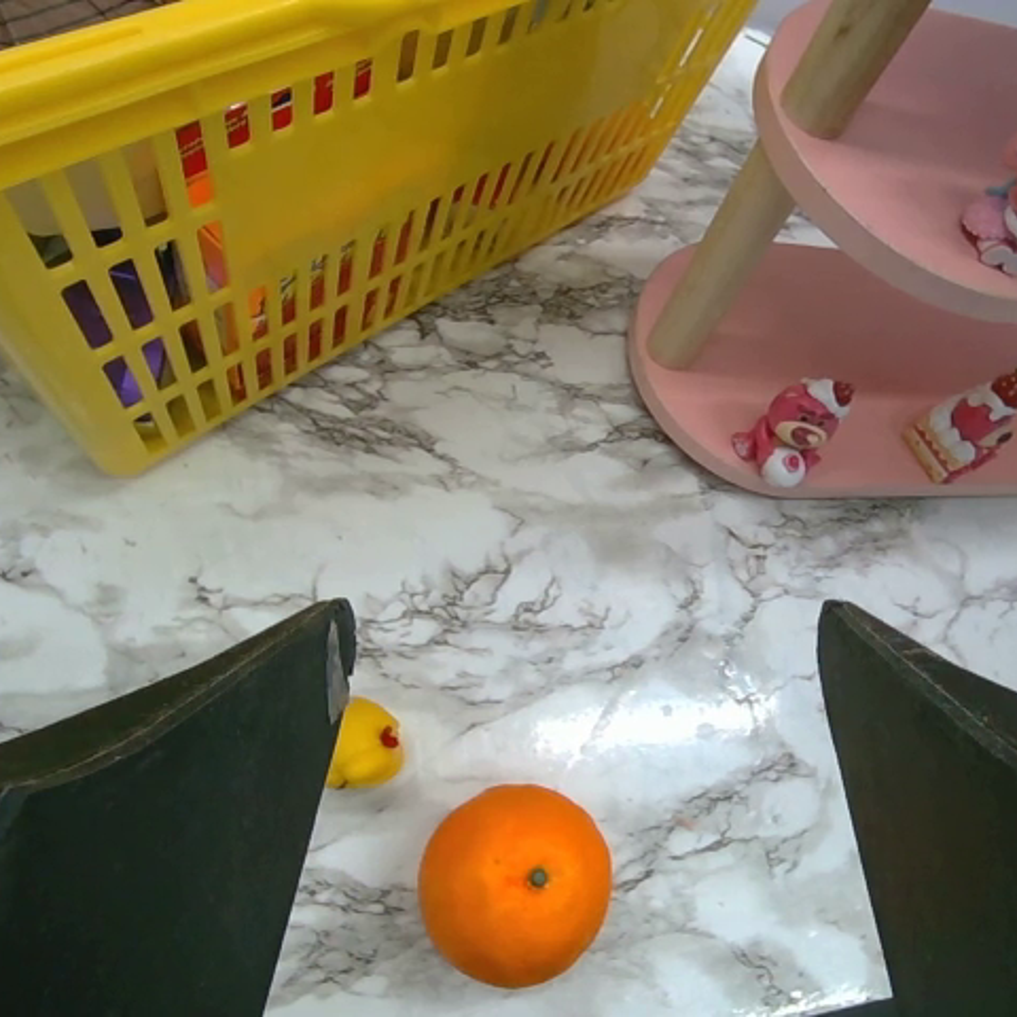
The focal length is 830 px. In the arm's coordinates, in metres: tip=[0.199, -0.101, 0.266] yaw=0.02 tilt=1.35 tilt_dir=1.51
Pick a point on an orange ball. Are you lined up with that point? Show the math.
Orange ball: pixel (515, 869)
Spot straight below the gripper: (426, 807)
Offset right in the image ≈ 0.028 m
Offset up in the image ≈ -0.030 m
Image right, in the arm's axes = (cos(yaw), sin(yaw)) = (cos(0.02), sin(0.02)) = (1.000, 0.020)
Image up, in the arm's axes = (-sin(yaw), cos(yaw)) = (-0.020, 1.000)
Move = offset right × image right + offset up × image up = 0.028 × (1.000, 0.020) + (-0.030) × (-0.020, 1.000) = (0.029, -0.029) m
Target = tip + move = (0.199, -0.101) + (0.029, -0.029) = (0.228, -0.130) m
Length of the move = √(0.029² + (-0.029)²) = 0.041 m
Lined up (within 0.02 m)? 0.041 ≥ 0.02, so no
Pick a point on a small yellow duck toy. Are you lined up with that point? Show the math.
Small yellow duck toy: pixel (369, 757)
Spot straight below the gripper: (426, 807)
Offset right in the image ≈ -0.028 m
Offset up in the image ≈ 0.011 m
Image right, in the arm's axes = (cos(yaw), sin(yaw)) = (cos(0.02), sin(0.02)) = (1.000, 0.020)
Image up, in the arm's axes = (-sin(yaw), cos(yaw)) = (-0.020, 1.000)
Move = offset right × image right + offset up × image up = -0.028 × (1.000, 0.020) + 0.011 × (-0.020, 1.000) = (-0.028, 0.010) m
Target = tip + move = (0.199, -0.101) + (-0.028, 0.010) = (0.171, -0.091) m
Length of the move = √((-0.028)² + 0.010²) = 0.030 m
Lined up (within 0.02 m)? 0.030 ≥ 0.02, so no
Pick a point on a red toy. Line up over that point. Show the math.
Red toy: pixel (804, 418)
Spot straight below the gripper: (426, 807)
Offset right in the image ≈ 0.165 m
Offset up in the image ≈ 0.186 m
Image right, in the arm's axes = (cos(yaw), sin(yaw)) = (cos(0.02), sin(0.02)) = (1.000, 0.020)
Image up, in the arm's axes = (-sin(yaw), cos(yaw)) = (-0.020, 1.000)
Move = offset right × image right + offset up × image up = 0.165 × (1.000, 0.020) + 0.186 × (-0.020, 1.000) = (0.161, 0.189) m
Target = tip + move = (0.199, -0.101) + (0.161, 0.189) = (0.360, 0.088) m
Length of the move = √(0.161² + 0.189²) = 0.248 m
Lined up before moving (within 0.02 m)? 0.248 ≥ 0.02, so no
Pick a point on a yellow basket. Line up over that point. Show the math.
Yellow basket: pixel (195, 195)
Spot straight below the gripper: (426, 807)
Offset right in the image ≈ -0.105 m
Offset up in the image ≈ 0.155 m
Image right, in the arm's axes = (cos(yaw), sin(yaw)) = (cos(0.02), sin(0.02)) = (1.000, 0.020)
Image up, in the arm's axes = (-sin(yaw), cos(yaw)) = (-0.020, 1.000)
Move = offset right × image right + offset up × image up = -0.105 × (1.000, 0.020) + 0.155 × (-0.020, 1.000) = (-0.108, 0.153) m
Target = tip + move = (0.199, -0.101) + (-0.108, 0.153) = (0.091, 0.052) m
Length of the move = √((-0.108)² + 0.153²) = 0.187 m
Lined up before moving (within 0.02 m)? 0.187 ≥ 0.02, so no
